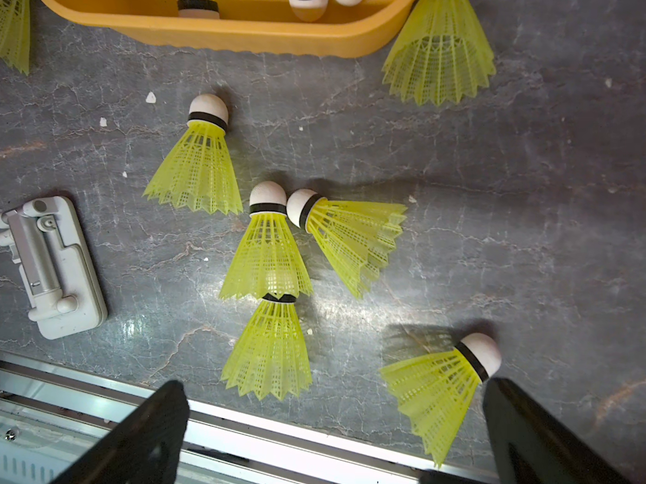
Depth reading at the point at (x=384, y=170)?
22.5 cm.
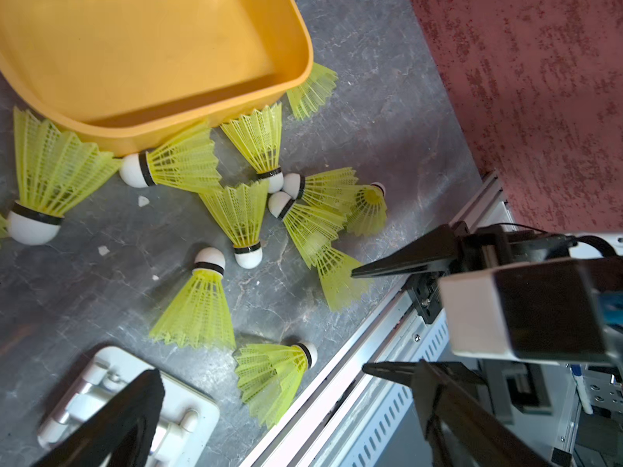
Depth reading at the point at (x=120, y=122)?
21.3 cm.
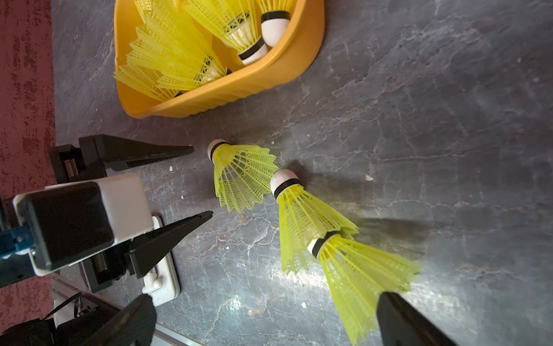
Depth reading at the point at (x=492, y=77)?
15.6 cm.
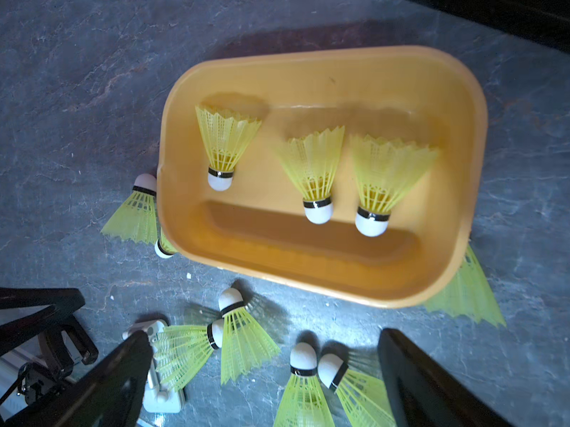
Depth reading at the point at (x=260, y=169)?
25.8 cm.
